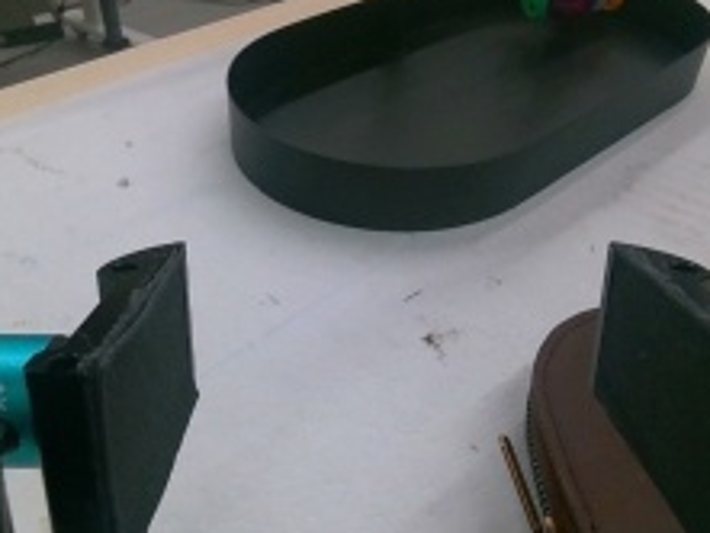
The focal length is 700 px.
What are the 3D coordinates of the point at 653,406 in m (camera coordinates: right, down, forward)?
(0.041, 0.019, 0.096)

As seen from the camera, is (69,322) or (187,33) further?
(187,33)

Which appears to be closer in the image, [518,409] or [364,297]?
[518,409]

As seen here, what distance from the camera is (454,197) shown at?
273 millimetres

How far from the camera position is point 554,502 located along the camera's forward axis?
0.548 feet

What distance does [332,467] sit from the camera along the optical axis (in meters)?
0.194

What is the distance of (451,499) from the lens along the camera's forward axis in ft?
0.615

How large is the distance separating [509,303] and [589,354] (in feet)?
0.182

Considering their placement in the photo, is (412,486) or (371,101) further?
(371,101)

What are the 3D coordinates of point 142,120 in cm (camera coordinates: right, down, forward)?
(-10.6, -7.3, 34.5)

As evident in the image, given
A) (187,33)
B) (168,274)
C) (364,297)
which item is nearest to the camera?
(168,274)

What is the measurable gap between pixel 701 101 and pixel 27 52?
188.8 cm

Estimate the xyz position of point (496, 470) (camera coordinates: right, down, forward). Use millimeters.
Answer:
(39, 57, 195)

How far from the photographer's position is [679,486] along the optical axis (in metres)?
0.089

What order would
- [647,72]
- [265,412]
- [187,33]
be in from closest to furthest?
[265,412], [647,72], [187,33]

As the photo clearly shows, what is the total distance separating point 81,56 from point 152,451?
1969mm

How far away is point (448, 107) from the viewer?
0.361m

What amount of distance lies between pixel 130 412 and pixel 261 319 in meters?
0.160

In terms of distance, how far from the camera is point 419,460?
0.645 ft

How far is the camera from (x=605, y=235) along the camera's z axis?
28.2cm

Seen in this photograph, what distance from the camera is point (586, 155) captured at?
0.322 metres

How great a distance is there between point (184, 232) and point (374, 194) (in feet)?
0.251

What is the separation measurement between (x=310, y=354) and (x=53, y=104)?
0.734ft
